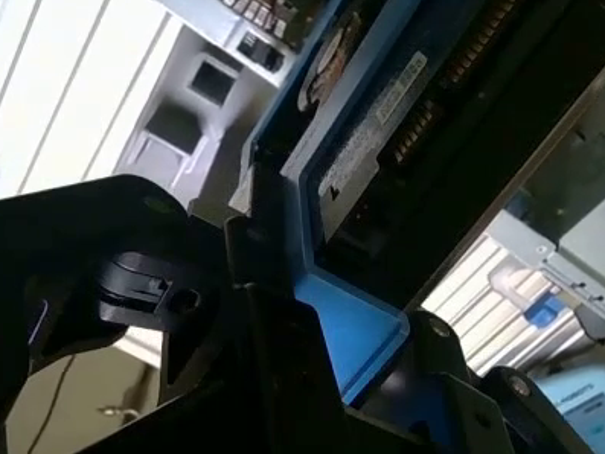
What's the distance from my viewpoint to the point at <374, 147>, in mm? 123
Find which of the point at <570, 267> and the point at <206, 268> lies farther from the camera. point at <570, 267>
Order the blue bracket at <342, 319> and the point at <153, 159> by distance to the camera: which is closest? blue bracket at <342, 319>
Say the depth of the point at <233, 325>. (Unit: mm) 92
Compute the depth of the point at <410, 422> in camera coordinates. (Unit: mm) 103
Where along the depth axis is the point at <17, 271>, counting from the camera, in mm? 80
